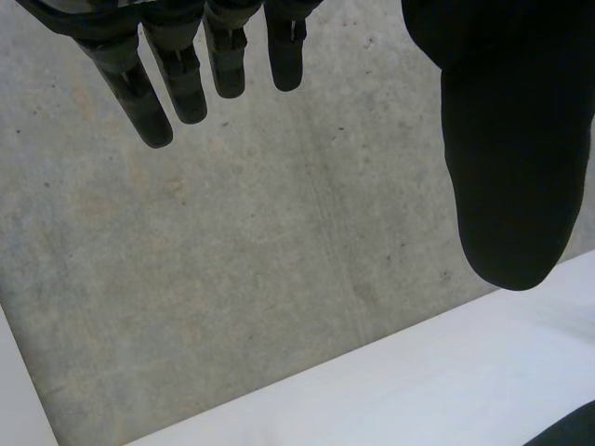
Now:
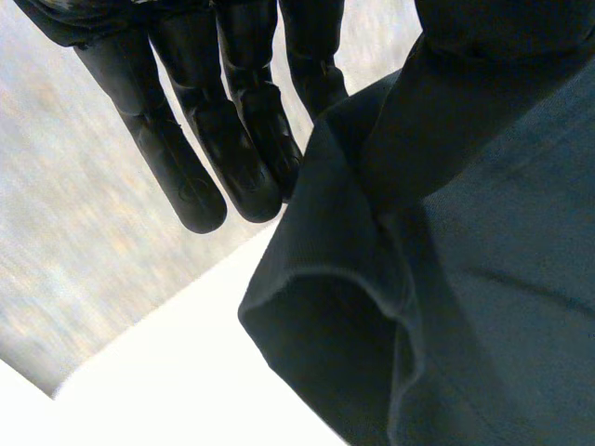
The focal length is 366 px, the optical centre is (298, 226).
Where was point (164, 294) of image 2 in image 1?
[210, 395]
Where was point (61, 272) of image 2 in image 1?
[128, 345]
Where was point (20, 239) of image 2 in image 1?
[107, 304]
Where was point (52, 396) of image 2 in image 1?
out of view
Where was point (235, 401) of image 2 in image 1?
out of view
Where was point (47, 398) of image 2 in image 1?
out of view
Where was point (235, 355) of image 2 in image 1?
out of view
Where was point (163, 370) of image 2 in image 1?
out of view
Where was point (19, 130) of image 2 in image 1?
[142, 212]
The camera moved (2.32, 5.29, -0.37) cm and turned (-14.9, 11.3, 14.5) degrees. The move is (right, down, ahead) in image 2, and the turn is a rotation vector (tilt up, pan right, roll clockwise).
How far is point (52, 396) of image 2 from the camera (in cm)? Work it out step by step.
Match in image 1: out of view, so can't triangulate
Estimated depth: about 63.7 cm
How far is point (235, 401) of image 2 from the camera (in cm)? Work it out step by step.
Match in image 1: out of view, so can't triangulate
Estimated depth: about 43.1 cm
